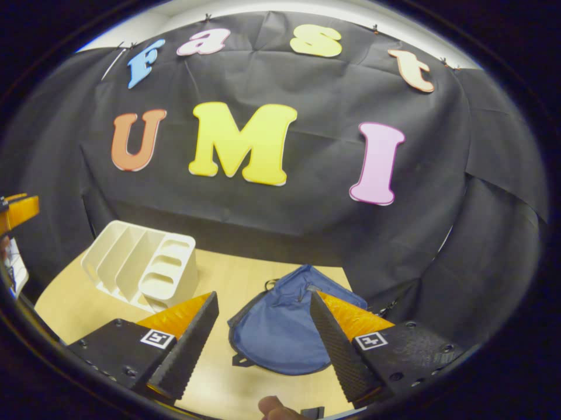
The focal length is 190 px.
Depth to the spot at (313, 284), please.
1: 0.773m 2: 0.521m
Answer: 2
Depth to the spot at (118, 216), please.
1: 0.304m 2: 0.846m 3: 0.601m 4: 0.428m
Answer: 3
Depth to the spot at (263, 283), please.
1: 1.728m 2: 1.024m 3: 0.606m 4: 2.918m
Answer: 3
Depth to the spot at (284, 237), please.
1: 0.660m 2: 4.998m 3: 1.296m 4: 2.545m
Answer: 1
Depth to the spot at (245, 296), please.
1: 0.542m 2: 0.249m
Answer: 1
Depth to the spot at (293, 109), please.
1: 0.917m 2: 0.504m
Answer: 2
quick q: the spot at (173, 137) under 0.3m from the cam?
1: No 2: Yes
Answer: 1
